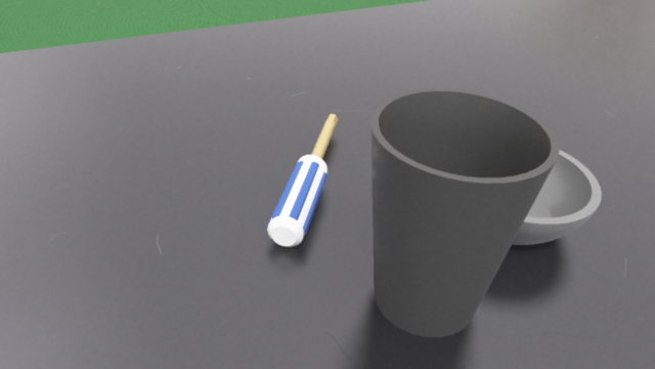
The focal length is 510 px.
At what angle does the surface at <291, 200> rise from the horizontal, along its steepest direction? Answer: 8 deg
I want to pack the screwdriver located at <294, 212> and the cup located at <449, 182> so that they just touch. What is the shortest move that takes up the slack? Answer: 4.2 centimeters
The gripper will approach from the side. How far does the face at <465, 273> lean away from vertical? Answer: 7 deg
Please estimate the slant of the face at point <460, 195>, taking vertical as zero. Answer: 7 deg
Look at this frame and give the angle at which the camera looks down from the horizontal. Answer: 36 deg
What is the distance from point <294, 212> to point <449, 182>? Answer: 11.7 centimeters
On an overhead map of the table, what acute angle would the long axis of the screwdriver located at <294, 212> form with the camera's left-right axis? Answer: 78 deg
